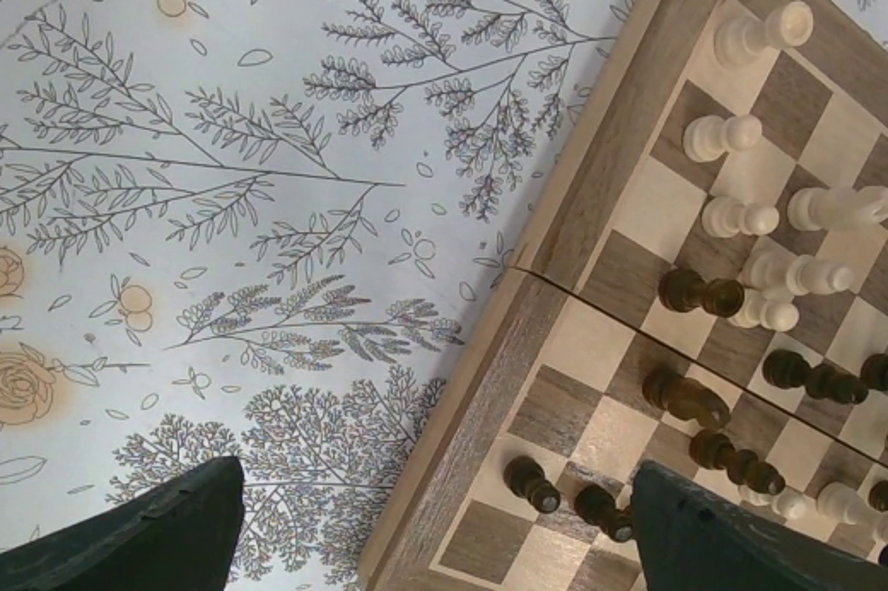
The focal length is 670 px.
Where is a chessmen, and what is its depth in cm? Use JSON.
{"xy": [683, 291], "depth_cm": 25.1}
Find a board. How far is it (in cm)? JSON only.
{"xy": [460, 559], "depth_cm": 26.7}
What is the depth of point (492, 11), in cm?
24.2
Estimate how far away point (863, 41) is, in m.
0.259
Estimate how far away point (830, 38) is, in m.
0.254
